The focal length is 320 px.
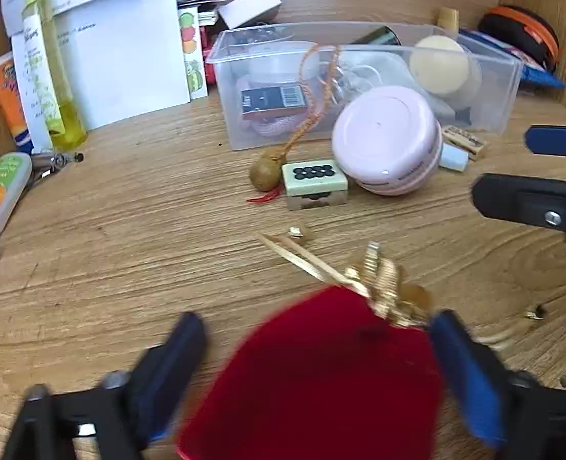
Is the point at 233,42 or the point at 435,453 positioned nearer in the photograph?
the point at 435,453

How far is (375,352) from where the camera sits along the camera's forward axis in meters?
0.102

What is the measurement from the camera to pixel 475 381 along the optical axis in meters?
0.065

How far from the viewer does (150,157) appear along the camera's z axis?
0.784 feet

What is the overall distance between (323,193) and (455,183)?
94 millimetres

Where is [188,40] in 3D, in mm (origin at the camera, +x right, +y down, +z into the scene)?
(-108, -204, 286)

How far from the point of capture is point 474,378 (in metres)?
0.066

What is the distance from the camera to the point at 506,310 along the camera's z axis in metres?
0.113

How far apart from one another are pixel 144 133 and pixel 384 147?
0.233 m

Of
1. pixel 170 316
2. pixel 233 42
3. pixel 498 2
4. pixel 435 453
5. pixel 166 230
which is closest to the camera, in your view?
pixel 435 453

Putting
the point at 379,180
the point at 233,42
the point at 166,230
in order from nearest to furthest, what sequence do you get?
the point at 379,180 → the point at 166,230 → the point at 233,42

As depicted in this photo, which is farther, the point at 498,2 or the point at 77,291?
the point at 498,2

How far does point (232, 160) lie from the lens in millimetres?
222

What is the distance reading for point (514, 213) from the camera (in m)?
0.099

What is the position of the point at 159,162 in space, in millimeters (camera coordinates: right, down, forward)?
(-98, -52, 231)

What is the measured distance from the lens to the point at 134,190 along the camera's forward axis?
0.206 meters

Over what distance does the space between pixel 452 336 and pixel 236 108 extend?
18.9 cm

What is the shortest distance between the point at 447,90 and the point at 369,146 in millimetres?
120

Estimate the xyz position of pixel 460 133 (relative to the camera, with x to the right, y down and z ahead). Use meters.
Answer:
(0.141, -0.079, 0.216)

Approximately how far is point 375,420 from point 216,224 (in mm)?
126

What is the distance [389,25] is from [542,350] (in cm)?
35.5

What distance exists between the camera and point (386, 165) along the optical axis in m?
0.147

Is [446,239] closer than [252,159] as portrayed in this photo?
Yes
